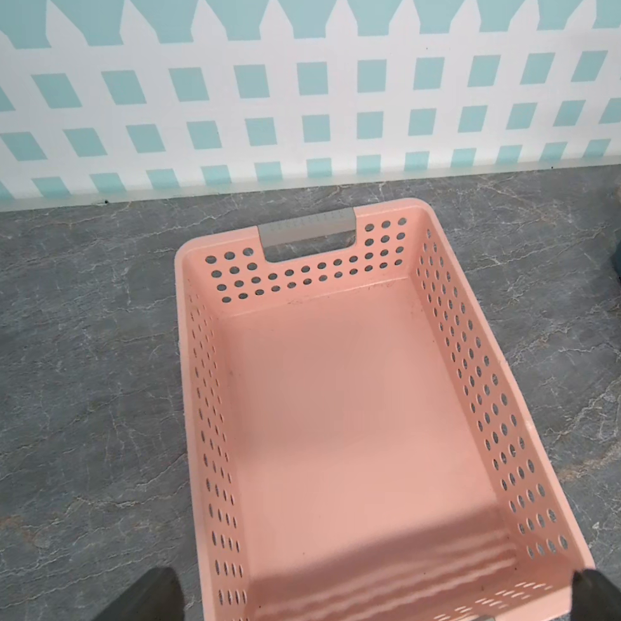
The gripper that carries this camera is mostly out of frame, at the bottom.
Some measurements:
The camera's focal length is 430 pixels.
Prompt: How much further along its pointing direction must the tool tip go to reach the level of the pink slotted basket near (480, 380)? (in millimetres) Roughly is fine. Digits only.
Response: 218

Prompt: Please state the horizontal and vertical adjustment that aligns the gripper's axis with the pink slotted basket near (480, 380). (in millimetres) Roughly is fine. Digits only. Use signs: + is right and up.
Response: [85, -75]

